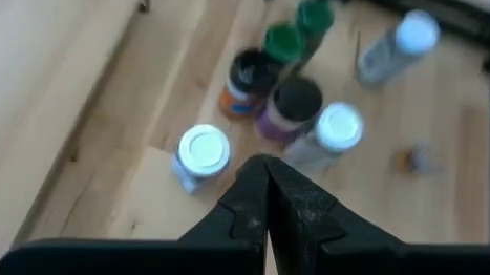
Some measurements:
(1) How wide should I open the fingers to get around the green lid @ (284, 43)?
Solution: Approx. 4.1 cm
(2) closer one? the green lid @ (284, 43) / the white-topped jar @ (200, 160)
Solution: The white-topped jar
